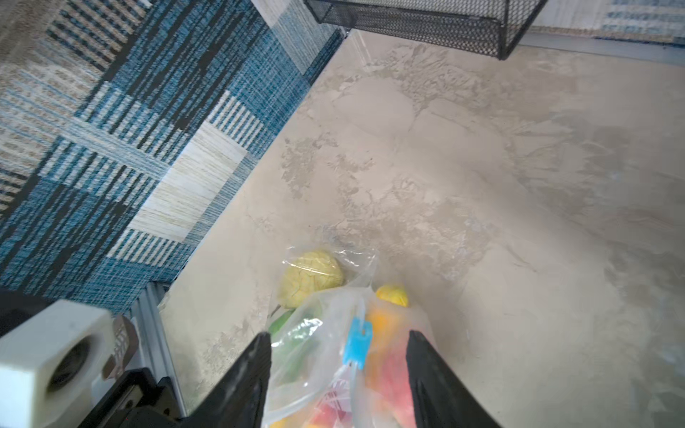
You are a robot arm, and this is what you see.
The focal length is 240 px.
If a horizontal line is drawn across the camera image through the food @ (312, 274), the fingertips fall below it.
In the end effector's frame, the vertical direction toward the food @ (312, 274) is down.
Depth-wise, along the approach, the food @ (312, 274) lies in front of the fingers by 7.9 in.
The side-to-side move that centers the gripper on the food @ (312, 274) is 1.3 in left.
